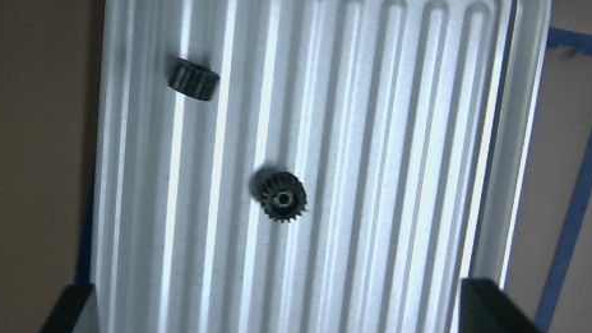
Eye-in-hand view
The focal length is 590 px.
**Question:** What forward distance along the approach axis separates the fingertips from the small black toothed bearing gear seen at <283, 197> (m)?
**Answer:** 0.110 m

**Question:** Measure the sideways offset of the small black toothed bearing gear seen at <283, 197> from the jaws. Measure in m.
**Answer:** Right 0.012 m

